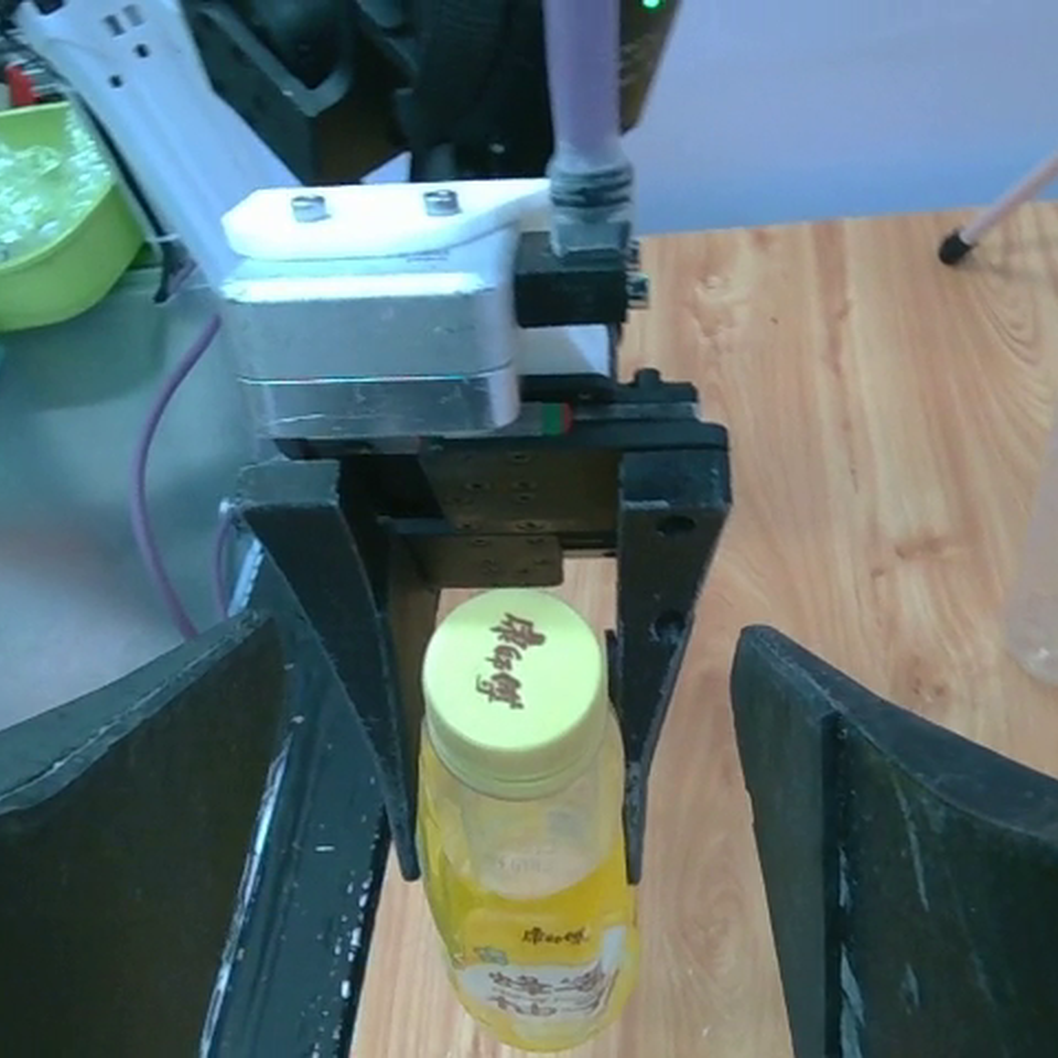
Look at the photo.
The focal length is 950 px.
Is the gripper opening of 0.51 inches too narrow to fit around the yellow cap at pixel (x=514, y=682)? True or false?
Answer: True
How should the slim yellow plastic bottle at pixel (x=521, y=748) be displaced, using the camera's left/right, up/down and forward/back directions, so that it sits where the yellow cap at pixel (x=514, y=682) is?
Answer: Left by 0.0 inches, up by 0.4 inches, forward by 0.2 inches
